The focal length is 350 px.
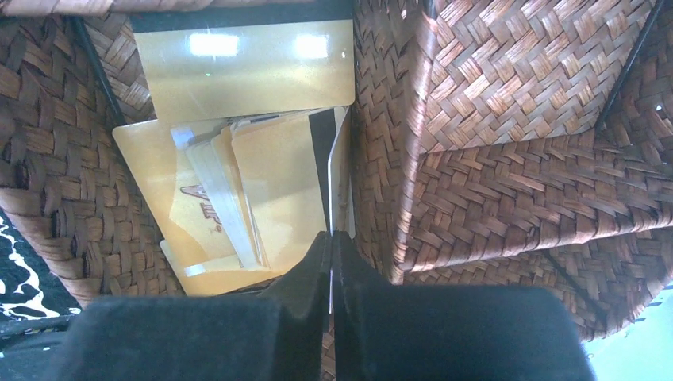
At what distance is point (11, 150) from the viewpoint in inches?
3.41

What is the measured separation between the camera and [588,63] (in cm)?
18.1

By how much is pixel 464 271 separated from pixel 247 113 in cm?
19.1

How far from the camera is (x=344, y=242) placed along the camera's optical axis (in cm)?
12.5

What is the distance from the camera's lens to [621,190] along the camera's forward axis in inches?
6.51

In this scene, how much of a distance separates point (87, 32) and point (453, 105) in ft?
0.546

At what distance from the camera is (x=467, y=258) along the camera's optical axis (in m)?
0.132

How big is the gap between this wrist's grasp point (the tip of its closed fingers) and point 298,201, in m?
0.033

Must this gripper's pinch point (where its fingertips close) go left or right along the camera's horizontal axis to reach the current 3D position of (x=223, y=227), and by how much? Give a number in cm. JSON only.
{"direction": "left", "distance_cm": 5.2}

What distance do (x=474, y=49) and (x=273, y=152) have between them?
10.9 cm

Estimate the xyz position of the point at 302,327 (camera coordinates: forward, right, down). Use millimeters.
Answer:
(44, -4, 17)

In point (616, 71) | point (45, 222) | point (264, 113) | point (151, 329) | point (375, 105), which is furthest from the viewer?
point (616, 71)

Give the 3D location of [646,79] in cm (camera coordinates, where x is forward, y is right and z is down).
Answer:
(17.6, 16.0, -5.9)

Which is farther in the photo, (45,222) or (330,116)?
(330,116)

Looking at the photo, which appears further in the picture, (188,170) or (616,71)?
(616,71)

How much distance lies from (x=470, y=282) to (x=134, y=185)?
220 mm

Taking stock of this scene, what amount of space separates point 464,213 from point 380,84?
7.1cm

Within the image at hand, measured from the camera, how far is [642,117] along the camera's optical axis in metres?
0.180

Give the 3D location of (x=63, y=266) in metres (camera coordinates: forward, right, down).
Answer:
(0.102, -0.082, 0.022)

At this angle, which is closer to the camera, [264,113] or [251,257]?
[264,113]

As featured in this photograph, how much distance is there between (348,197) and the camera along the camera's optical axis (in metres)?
0.178

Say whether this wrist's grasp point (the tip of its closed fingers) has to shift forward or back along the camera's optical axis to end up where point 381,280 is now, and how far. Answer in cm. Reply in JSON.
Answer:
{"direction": "back", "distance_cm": 5.9}

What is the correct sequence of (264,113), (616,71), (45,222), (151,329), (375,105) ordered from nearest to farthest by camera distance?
(151,329) < (45,222) < (375,105) < (264,113) < (616,71)

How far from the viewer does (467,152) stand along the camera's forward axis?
0.196 m

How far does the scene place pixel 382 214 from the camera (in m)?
0.135

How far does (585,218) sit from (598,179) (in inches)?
1.51

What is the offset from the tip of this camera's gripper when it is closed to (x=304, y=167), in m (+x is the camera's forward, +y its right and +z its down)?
(0.018, -0.008, -0.031)
